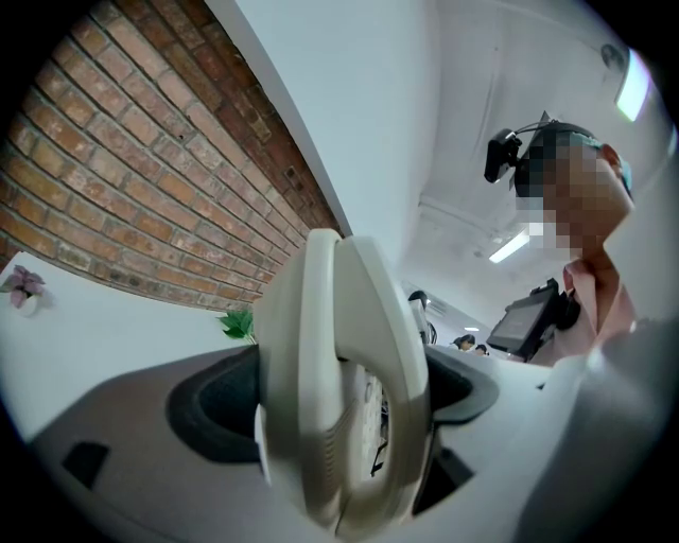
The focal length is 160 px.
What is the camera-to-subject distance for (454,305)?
3.024 meters

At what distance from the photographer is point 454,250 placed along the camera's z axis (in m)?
2.743

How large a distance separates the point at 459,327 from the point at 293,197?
514.1 cm

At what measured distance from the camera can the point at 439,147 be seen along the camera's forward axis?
4.626 ft

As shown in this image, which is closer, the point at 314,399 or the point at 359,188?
the point at 314,399

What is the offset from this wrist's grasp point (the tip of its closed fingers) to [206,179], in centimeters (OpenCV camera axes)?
(-37.2, -30.3, 21.7)

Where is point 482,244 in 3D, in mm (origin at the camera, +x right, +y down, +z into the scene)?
(2455, -460, 2214)

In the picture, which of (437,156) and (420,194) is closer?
(437,156)

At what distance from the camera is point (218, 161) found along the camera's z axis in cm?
32.5

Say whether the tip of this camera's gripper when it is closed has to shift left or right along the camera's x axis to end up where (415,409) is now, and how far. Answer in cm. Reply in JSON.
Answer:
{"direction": "right", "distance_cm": 2.2}

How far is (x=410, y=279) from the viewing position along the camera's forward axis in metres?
3.477

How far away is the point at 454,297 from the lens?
3.002m

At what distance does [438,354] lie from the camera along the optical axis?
0.062m

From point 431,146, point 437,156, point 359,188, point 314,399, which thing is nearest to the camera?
point 314,399

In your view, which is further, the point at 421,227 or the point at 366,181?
the point at 421,227

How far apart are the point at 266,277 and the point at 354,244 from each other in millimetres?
717

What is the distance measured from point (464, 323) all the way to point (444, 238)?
2462mm

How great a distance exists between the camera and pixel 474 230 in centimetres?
171.5

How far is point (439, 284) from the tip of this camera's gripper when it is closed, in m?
3.723

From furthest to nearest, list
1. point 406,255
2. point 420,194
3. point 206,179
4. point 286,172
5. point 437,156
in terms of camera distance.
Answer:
point 406,255
point 420,194
point 437,156
point 286,172
point 206,179

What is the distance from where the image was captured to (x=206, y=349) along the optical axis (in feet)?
1.159

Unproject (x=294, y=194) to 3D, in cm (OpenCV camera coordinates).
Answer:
(-18.5, -31.2, 60.4)

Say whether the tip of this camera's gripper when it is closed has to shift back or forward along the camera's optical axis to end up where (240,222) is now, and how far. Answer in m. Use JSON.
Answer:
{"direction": "forward", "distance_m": 0.369}

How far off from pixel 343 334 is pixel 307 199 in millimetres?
713

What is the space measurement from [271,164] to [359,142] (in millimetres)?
353

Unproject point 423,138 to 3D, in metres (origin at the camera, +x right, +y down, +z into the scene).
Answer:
(0.728, -1.154, 1.060)

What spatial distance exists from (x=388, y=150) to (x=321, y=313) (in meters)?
0.991
